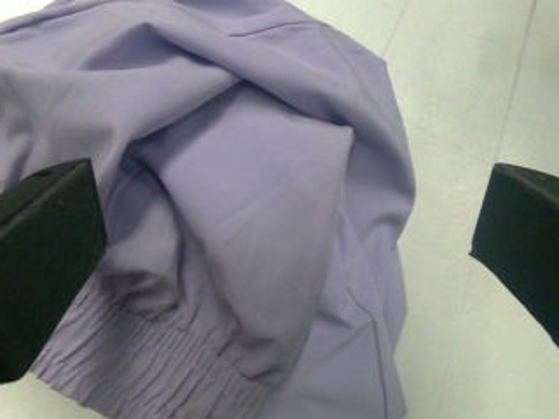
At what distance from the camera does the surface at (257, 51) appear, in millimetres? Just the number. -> 127
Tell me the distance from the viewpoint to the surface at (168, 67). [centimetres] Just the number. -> 11.2
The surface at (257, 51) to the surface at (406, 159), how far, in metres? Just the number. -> 0.079
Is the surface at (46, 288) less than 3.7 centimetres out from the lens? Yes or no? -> No
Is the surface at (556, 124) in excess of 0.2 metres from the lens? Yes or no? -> Yes
